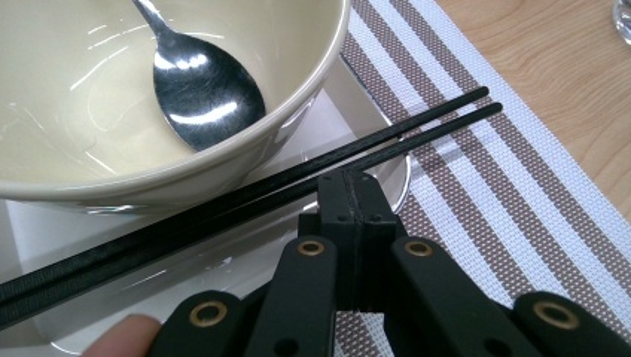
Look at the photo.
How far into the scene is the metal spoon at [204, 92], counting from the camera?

The camera is 4.5 inches from the metal spoon at [204, 92].

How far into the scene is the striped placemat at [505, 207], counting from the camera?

The camera is 5.5 inches from the striped placemat at [505, 207].

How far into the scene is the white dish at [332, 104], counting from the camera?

The camera is 5.8 inches from the white dish at [332, 104].

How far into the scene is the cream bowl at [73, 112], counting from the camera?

The camera is 4.8 inches from the cream bowl at [73, 112].

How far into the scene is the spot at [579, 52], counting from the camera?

The camera is 7.2 inches from the spot at [579, 52].

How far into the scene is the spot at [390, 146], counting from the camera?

The camera is 4.5 inches from the spot at [390, 146].

